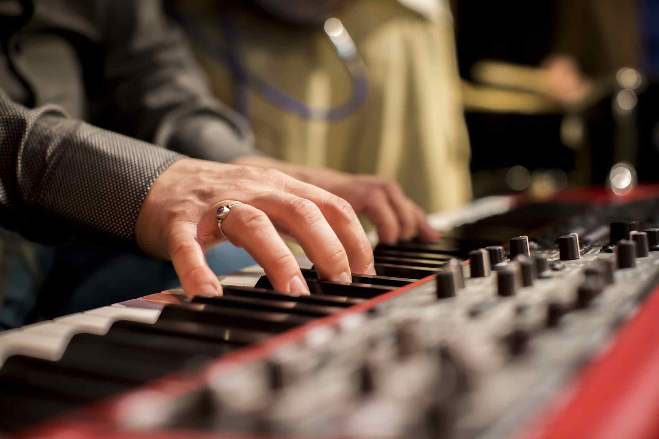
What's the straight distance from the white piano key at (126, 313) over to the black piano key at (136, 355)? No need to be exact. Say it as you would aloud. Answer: eight centimetres
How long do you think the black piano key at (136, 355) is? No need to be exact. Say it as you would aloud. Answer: eight centimetres
